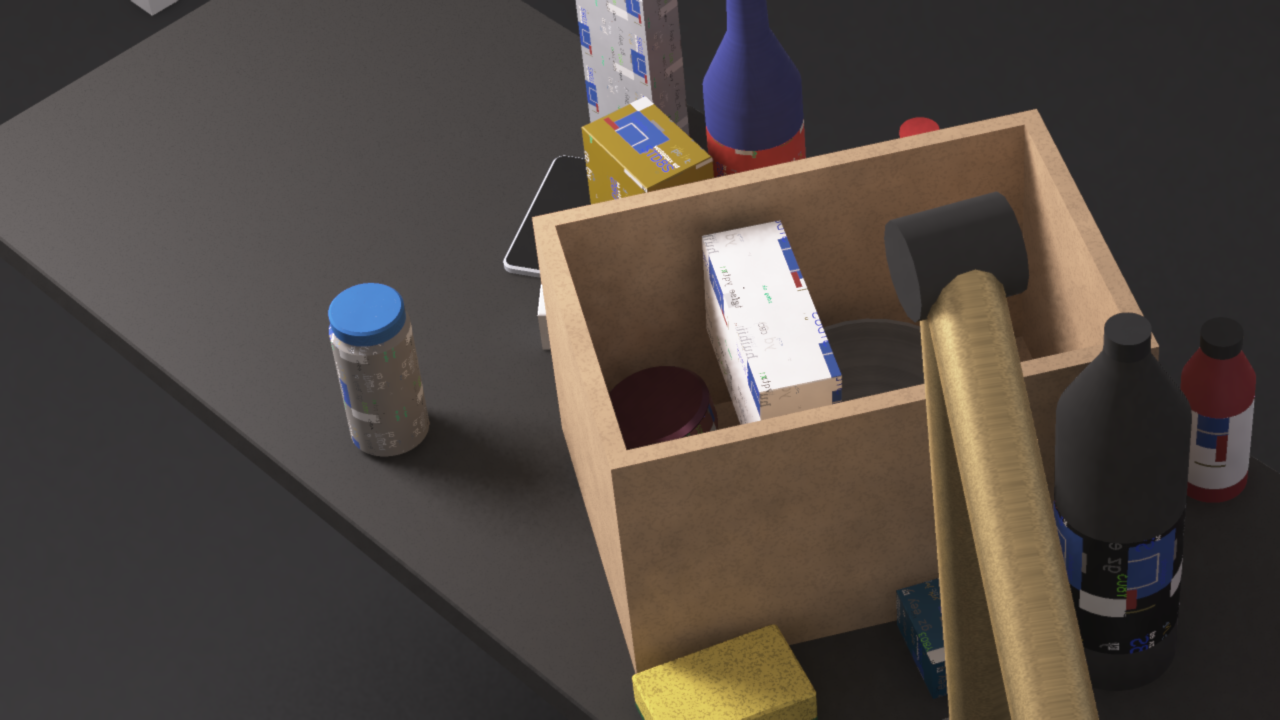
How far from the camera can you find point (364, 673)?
3.303 m

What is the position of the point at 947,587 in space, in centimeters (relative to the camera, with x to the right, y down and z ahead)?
(18.8, 13.9, 184.6)

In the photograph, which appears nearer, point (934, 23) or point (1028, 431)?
point (1028, 431)

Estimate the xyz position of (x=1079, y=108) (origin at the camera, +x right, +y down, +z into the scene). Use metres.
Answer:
(0.564, -0.323, 3.874)

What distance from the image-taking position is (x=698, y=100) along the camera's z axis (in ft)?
12.946

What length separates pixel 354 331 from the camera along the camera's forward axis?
223.1 centimetres

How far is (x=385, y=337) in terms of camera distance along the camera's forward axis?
223.7 centimetres

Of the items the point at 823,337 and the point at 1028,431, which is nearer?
the point at 1028,431

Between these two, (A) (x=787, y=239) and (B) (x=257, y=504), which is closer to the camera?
(A) (x=787, y=239)

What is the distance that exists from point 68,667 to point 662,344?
1.299m

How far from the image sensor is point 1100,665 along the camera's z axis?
209.2 cm

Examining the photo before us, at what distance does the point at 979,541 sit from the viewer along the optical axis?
64.35 inches

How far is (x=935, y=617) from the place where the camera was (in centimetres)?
211.6

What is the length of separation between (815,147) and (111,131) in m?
1.410

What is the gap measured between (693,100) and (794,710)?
1.948 metres

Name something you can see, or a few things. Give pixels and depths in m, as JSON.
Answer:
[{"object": "jar", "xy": [378, 369], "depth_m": 2.252}, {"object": "can", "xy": [662, 406], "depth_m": 2.231}]

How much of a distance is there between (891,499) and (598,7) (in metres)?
0.581

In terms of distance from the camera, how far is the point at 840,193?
2.211 metres
